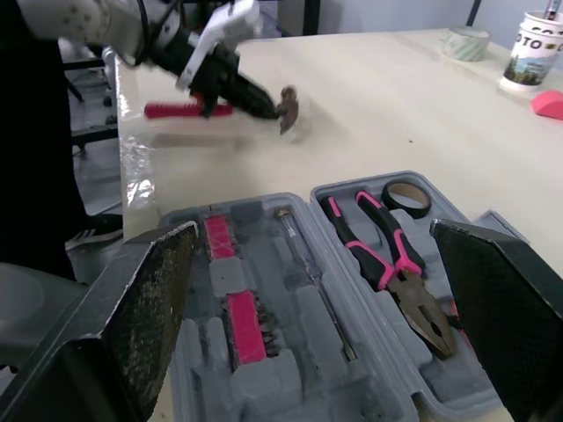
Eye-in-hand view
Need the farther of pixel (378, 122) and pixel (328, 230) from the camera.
pixel (378, 122)
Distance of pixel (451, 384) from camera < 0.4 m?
yes
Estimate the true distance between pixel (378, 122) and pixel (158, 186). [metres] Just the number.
0.298
